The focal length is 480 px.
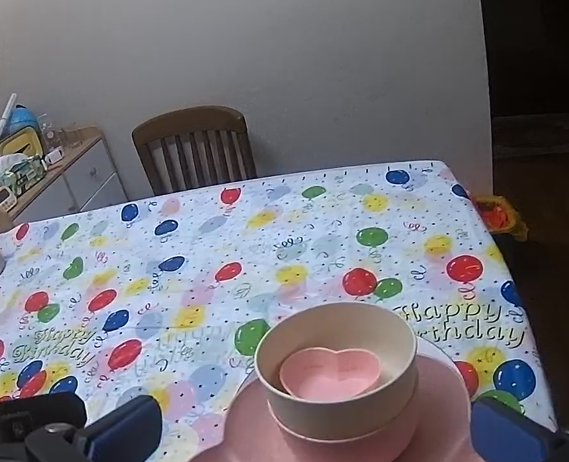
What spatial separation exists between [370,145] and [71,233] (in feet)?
3.15

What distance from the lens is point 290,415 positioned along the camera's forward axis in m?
0.28

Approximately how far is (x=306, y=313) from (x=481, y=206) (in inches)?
51.81

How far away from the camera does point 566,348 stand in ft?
4.04

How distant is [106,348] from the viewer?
55.7 centimetres

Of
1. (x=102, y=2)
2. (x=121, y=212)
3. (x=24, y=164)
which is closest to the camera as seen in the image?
(x=121, y=212)

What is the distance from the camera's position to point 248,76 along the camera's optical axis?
1430mm

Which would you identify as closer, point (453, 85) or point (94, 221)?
point (94, 221)

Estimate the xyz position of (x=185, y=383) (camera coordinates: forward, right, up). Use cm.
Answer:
(47.5, -10.5, -15.6)

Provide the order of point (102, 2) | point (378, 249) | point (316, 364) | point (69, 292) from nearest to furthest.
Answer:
point (316, 364)
point (378, 249)
point (69, 292)
point (102, 2)

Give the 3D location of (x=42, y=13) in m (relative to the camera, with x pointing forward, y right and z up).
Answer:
(1.352, -0.818, 0.751)

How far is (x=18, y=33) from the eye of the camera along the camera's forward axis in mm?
1387

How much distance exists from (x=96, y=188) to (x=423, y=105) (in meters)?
1.06

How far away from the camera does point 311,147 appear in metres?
1.52

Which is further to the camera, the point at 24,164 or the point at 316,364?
the point at 24,164

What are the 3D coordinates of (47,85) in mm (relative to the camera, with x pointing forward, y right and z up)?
(1482, -829, 527)

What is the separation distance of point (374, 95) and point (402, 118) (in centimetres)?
11.5

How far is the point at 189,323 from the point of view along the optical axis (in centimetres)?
56.1

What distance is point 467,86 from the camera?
1361mm

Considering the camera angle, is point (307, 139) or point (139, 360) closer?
point (139, 360)

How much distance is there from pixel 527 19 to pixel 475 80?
5.657ft

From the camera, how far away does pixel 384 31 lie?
4.308 ft

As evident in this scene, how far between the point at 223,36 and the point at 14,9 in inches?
30.32
